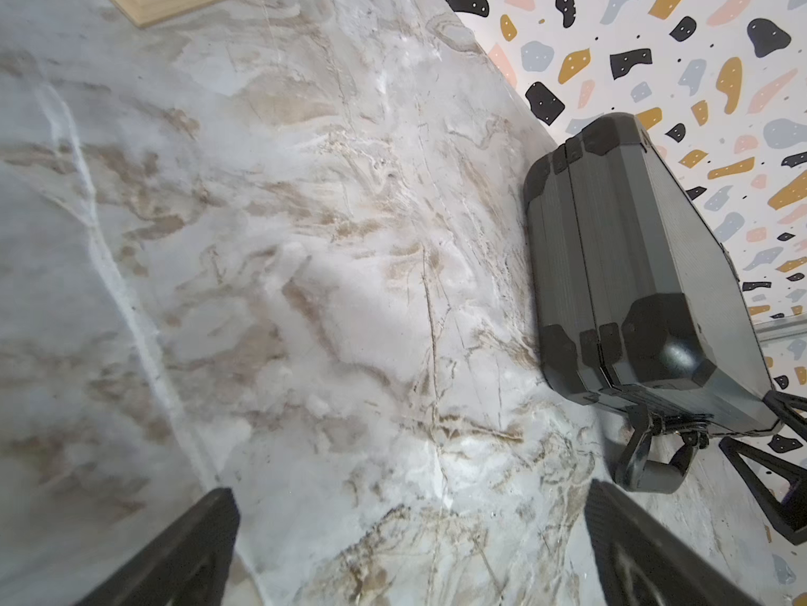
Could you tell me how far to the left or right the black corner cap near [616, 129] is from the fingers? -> Right by 161 millimeters
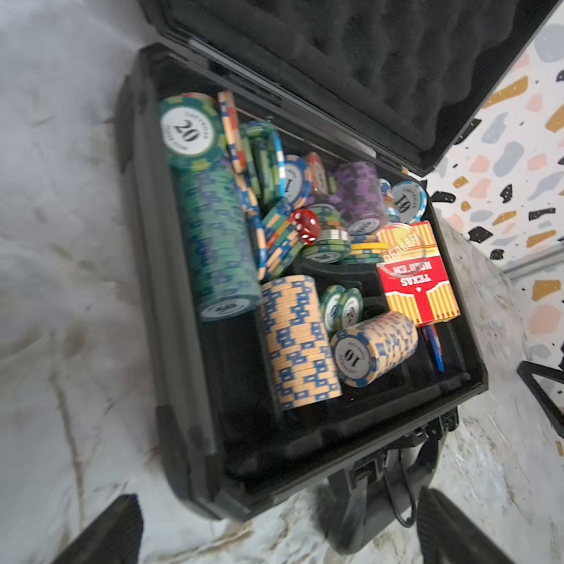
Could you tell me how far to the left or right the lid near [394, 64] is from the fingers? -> Right by 91 millimeters
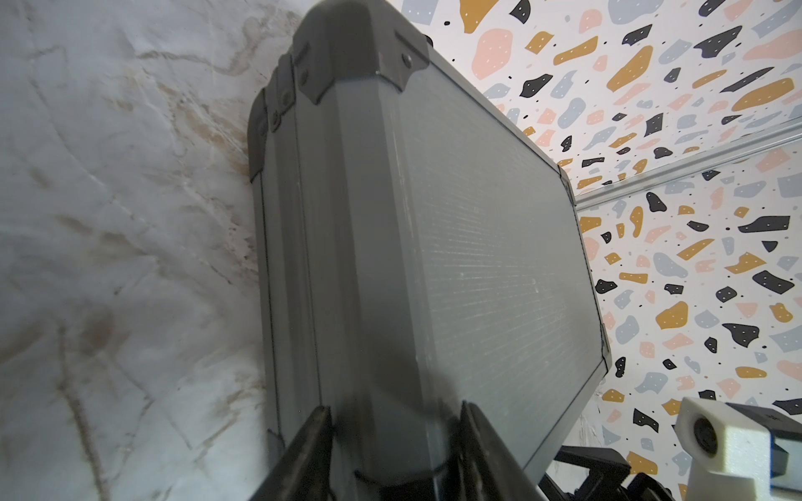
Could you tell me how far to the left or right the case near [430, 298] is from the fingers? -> Right by 11 millimeters
